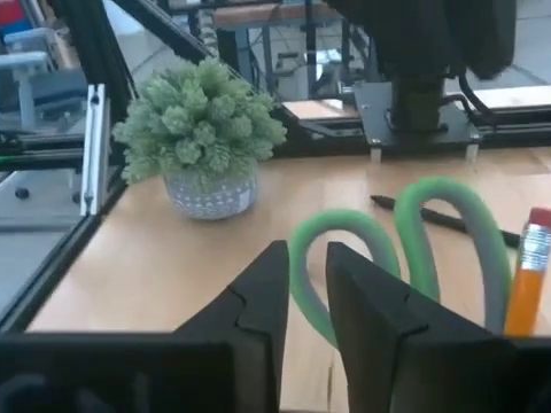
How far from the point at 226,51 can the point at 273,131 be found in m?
1.486

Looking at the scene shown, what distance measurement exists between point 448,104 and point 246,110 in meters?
0.281

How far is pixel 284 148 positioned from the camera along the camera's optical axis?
0.464 m

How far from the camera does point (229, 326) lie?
62mm

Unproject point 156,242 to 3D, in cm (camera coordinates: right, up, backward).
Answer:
(-11.4, -3.5, -35.5)

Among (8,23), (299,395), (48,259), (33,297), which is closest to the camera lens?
(299,395)

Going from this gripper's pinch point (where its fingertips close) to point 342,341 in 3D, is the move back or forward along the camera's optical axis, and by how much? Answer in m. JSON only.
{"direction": "back", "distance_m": 0.019}

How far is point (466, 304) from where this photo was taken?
0.872 feet

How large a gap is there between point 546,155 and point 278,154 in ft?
0.991

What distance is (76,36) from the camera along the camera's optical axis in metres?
0.398

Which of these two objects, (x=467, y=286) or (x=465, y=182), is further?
(x=465, y=182)

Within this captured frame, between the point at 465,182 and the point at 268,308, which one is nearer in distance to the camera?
the point at 268,308

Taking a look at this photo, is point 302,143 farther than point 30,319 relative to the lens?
Yes

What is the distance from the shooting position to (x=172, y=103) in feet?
0.999

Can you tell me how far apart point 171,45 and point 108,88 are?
0.098 meters

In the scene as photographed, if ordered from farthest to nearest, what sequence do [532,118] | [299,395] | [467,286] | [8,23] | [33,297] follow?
[8,23] → [532,118] → [33,297] → [467,286] → [299,395]

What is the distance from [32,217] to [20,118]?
49.7 cm

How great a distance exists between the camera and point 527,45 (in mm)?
3078

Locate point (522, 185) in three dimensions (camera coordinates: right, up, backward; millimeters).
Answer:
(247, 21, -373)

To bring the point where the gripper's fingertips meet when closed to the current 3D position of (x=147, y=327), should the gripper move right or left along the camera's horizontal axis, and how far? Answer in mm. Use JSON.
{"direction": "left", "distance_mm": 104}

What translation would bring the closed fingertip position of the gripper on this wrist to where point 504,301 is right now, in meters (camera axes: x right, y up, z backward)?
(0.067, -0.013, -0.015)

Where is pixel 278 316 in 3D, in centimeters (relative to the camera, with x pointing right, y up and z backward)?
(0.1, -2.2, -7.4)

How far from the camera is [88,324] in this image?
28.1cm

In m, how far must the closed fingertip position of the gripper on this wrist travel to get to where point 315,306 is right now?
0.030

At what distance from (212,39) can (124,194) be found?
1482 millimetres

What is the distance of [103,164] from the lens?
42.7 cm

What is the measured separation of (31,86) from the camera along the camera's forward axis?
1.750 meters
